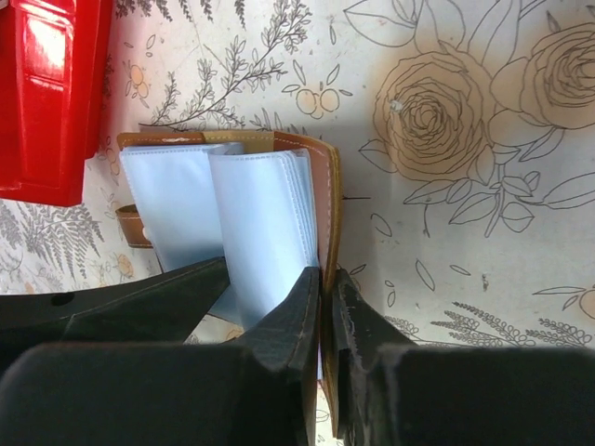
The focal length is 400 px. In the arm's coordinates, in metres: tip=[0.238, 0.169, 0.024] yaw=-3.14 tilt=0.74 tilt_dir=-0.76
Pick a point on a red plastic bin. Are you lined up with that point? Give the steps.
Red plastic bin: at (17, 67)
Going straight down, the gripper lands at: (354, 256)
Offset right in the image ~ -0.138 m
Offset up in the image ~ 0.074 m
Image right, in the arm's axes = (cos(yaw), sin(yaw)) = (cos(-3.14), sin(-3.14)) = (-1.000, -0.002)
Image up, in the arm's axes = (-sin(yaw), cos(yaw)) = (0.002, -1.000)
Move = offset right * image right + offset up * image up = -0.138 * (-1.000, -0.002) + 0.074 * (0.002, -1.000) = (0.138, -0.074) m
Goal = tip + move = (0.238, 0.169) + (0.138, -0.074) = (0.376, 0.095) m
Distance to move = sqrt(0.138**2 + (-0.074)**2) = 0.157 m
Lined up (within 0.02 m)? 0.157 >= 0.02, so no
